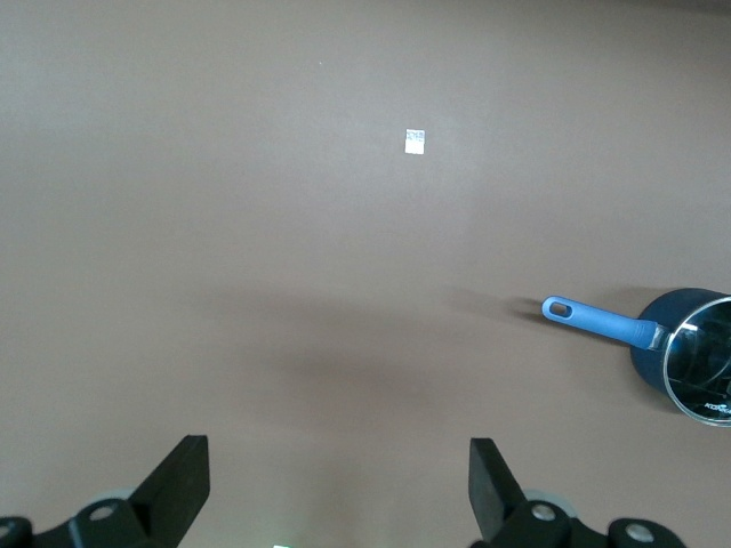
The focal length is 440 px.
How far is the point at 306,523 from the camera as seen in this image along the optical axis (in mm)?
687

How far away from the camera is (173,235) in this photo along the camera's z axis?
0.617 meters

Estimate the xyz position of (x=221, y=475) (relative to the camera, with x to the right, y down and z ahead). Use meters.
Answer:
(-0.227, 0.302, 0.675)

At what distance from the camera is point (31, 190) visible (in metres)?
0.609

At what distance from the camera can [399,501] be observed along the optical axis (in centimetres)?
67.8

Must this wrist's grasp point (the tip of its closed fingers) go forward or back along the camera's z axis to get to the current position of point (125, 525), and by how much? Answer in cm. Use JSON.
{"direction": "back", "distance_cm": 6.4}

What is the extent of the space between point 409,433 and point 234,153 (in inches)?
18.59

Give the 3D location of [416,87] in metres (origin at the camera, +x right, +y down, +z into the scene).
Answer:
(0.062, -0.253, 0.581)

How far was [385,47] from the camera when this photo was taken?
573 millimetres

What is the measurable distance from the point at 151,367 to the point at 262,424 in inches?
7.22

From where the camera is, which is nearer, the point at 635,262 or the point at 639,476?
the point at 635,262

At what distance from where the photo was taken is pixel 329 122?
0.589m

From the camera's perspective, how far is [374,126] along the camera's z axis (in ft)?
1.934

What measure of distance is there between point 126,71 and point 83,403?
481mm

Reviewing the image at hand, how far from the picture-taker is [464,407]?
65.2 centimetres

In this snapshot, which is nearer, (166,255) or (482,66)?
(482,66)

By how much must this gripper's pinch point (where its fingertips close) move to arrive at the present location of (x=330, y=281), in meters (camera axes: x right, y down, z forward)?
(-0.044, -0.059, 0.460)

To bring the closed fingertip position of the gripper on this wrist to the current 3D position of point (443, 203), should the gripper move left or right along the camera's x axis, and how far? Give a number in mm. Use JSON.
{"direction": "right", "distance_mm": 112}

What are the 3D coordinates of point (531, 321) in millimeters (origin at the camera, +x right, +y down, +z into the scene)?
(232, 61, 631)

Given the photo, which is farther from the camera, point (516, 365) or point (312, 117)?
point (516, 365)

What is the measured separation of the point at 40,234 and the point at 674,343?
88.1cm

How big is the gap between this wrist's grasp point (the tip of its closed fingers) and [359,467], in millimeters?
553

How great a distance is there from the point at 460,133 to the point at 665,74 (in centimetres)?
27.6

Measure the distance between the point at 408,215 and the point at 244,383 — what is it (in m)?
0.340

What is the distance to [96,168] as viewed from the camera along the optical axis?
60.3 cm
